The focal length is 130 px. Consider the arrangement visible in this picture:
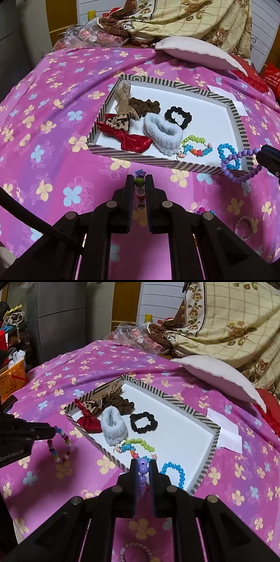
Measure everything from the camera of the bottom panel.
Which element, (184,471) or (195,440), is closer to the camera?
(184,471)

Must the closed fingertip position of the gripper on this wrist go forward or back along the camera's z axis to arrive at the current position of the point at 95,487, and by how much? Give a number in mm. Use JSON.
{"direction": "forward", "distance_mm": 81}

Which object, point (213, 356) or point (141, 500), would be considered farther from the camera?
point (213, 356)

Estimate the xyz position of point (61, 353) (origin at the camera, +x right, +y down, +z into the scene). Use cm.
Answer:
(-82.7, -74.4, 108.1)

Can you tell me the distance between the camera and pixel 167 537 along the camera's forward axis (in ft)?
0.508

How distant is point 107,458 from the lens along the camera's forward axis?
9.88 inches

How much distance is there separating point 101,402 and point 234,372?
498 millimetres

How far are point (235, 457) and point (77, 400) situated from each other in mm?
433

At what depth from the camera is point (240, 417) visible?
38.7 centimetres

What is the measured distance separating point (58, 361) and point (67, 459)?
0.611 metres

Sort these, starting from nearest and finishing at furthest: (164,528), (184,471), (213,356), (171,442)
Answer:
(164,528) < (184,471) < (171,442) < (213,356)

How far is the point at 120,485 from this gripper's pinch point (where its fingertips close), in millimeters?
46

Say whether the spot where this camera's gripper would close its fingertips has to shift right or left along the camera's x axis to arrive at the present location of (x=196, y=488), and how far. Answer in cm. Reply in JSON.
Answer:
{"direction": "right", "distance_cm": 9.4}

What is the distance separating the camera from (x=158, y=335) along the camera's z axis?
76.7cm

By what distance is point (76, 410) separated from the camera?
319 millimetres

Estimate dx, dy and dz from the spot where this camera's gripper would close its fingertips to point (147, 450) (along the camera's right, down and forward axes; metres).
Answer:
(0.013, 0.017, 0.144)

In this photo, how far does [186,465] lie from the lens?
0.255 m

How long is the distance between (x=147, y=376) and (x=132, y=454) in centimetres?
34.7

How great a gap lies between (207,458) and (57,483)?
1.033 ft

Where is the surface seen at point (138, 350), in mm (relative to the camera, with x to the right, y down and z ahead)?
(-13, -441, 729)

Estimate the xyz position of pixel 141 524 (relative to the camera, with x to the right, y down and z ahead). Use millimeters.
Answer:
(3, 170, 171)

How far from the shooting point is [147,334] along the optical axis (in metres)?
0.798

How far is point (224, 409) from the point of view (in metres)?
0.411

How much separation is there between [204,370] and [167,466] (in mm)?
367

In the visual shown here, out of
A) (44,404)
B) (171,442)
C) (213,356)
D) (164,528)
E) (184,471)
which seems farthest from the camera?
(213,356)

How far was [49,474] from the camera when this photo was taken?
0.678 feet
